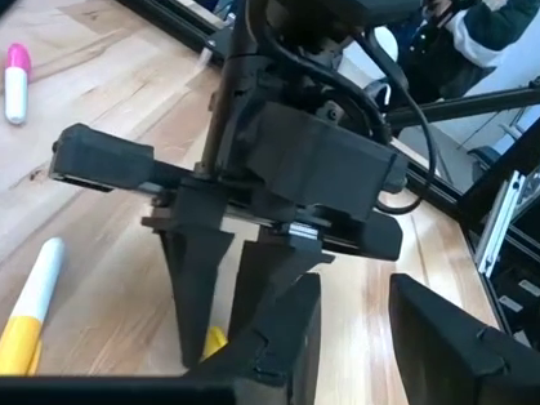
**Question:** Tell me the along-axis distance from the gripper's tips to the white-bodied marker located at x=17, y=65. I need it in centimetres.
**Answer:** About 20.5 cm

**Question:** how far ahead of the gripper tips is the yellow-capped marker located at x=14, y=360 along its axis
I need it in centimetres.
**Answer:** About 3.5 cm

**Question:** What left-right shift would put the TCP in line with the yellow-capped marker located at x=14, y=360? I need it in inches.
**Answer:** Left: 5.0 in

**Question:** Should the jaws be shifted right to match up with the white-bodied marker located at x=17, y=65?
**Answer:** No

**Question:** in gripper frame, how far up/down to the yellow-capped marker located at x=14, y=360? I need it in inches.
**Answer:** Down: 1.9 in

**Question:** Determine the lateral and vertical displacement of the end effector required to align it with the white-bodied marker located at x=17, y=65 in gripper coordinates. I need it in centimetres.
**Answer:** Left: 21.8 cm, then up: 6.0 cm

